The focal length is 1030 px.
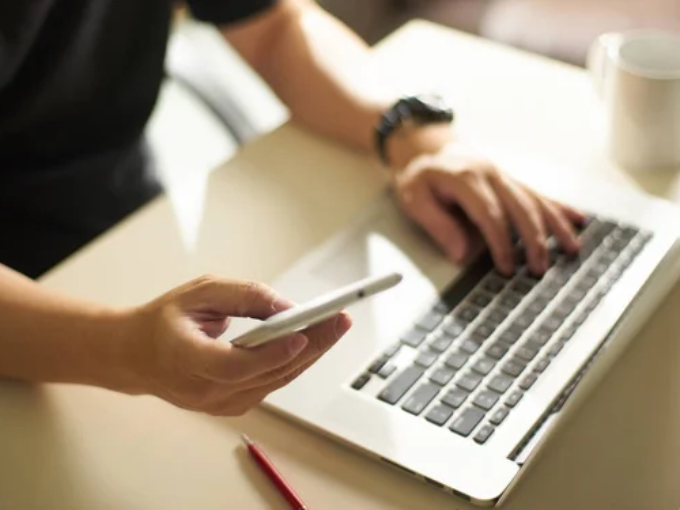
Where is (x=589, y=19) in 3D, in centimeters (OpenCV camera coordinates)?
(49, -46, 204)

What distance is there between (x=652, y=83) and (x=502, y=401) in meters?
0.38

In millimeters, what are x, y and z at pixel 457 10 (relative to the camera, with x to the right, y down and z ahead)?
(277, -577, 2439)

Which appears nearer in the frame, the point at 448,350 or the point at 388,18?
the point at 448,350

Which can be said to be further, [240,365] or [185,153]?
[185,153]

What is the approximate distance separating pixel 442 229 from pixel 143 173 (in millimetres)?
487

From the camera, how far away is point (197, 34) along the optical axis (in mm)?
2570

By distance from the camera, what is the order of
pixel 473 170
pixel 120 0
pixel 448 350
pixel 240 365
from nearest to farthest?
pixel 240 365, pixel 448 350, pixel 473 170, pixel 120 0

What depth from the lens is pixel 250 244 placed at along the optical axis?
97 cm

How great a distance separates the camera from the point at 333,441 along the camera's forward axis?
761 millimetres

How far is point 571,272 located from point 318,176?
30 cm

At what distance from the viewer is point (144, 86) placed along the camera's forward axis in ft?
4.07

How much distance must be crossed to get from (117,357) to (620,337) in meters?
0.38

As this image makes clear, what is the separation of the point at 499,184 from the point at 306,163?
23cm

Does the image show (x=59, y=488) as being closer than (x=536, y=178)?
Yes

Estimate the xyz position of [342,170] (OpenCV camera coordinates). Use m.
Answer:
(0.00, -0.09, 1.07)

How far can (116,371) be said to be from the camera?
76 cm

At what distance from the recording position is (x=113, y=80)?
1.21 meters

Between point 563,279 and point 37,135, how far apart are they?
2.03 ft

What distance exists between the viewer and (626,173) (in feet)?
3.36

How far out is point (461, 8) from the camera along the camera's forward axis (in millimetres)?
2435

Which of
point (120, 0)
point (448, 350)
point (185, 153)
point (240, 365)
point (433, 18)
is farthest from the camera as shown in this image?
point (433, 18)

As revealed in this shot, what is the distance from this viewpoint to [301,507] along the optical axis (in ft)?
2.31
